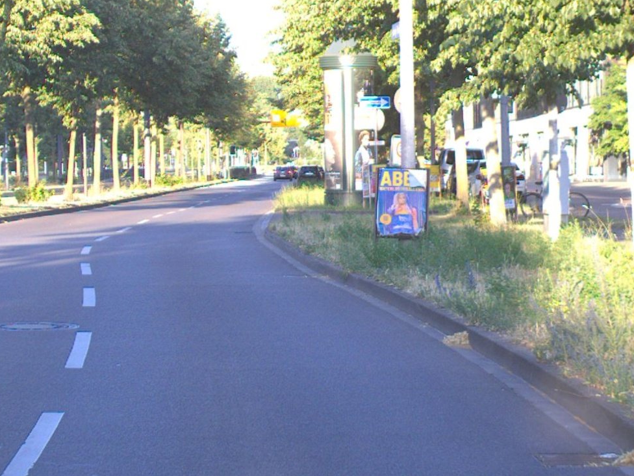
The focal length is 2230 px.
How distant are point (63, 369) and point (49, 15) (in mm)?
45215

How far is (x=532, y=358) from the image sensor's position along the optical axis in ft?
49.8

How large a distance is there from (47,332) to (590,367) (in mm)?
6371

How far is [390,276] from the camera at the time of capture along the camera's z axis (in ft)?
79.2

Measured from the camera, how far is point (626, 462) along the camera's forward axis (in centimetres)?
1099

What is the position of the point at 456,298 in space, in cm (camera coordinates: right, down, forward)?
(130, 55, 2070)

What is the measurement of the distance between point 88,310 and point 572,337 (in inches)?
285

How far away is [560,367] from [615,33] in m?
7.96

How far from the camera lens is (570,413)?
1314 centimetres

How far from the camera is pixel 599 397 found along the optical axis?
1267cm

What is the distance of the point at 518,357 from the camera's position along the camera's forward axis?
1571 centimetres

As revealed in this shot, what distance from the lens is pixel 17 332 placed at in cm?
1860

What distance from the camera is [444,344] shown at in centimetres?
1764

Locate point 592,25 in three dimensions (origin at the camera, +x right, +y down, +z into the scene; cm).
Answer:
(267, -205, 2149)

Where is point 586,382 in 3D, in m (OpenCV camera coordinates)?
(1.63, 0.87, 13.47)

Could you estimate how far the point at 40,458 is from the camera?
36.3 feet
